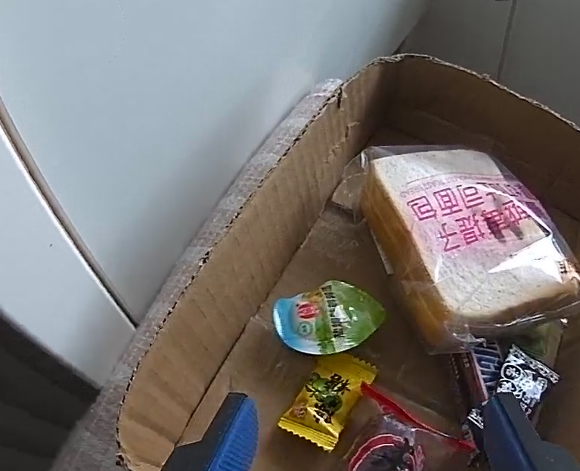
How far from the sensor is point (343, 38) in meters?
0.364

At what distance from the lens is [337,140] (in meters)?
0.250

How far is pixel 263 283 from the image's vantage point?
224mm

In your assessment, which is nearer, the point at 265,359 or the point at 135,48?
the point at 135,48

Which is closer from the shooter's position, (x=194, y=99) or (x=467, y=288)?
(x=467, y=288)

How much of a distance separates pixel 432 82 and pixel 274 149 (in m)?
0.110

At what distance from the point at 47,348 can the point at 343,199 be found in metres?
0.173

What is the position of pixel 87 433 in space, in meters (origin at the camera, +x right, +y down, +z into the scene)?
(-0.104, 0.093, 0.200)

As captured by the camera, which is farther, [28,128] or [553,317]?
[553,317]

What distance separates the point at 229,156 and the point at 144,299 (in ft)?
0.315

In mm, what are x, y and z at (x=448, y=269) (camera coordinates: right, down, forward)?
(67, 14, 189)

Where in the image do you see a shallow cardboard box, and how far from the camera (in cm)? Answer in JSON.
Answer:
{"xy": [199, 308], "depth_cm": 17.9}

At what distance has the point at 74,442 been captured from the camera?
0.197m

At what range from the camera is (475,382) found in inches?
7.38

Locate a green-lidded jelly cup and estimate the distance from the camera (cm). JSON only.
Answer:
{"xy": [330, 314], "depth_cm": 20.5}

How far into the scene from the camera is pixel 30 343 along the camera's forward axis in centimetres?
15.3

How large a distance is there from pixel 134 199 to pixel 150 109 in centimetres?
4.1

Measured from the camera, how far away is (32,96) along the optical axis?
0.407ft

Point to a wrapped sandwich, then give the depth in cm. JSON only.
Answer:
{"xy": [471, 240], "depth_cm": 19.5}

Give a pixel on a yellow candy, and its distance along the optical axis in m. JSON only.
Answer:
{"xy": [326, 398], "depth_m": 0.191}

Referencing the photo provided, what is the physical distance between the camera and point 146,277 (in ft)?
0.775
